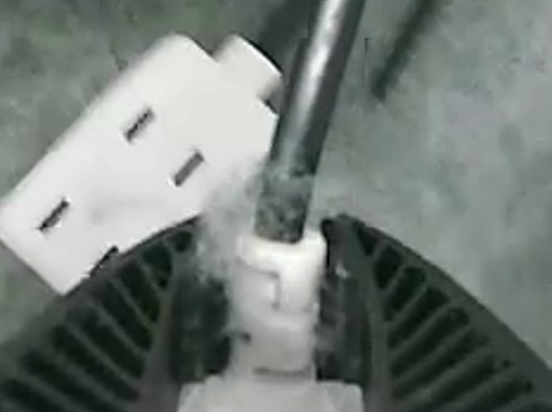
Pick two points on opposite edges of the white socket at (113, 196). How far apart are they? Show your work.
Actual size ≈ 5.8 cm
Endpoints: (36, 274), (257, 53)
Size in the image = √((257 - 36)² + (274 - 53)²) = 313 px
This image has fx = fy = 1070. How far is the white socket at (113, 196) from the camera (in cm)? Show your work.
Depth = focal length · actual size / size in the image = 1070 · 5.8 / 313 = 19.8 cm
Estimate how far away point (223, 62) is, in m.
0.204
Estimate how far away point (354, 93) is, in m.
0.219
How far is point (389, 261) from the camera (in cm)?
12.2
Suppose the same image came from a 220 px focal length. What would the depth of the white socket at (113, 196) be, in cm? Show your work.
Depth = focal length · actual size / size in the image = 220 · 5.8 / 313 = 4.1 cm
